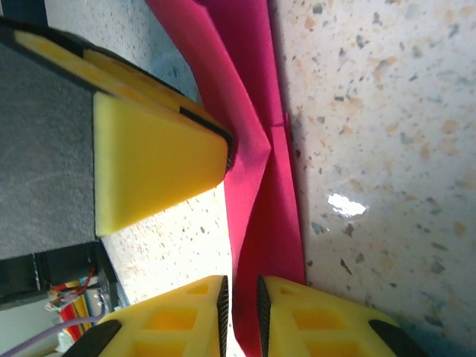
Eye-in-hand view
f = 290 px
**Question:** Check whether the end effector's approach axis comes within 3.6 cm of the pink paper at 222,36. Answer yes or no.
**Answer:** no

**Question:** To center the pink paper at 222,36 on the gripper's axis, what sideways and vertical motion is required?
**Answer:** left by 0.007 m; up by 0.073 m

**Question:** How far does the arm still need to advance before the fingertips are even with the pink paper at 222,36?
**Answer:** approximately 0.035 m

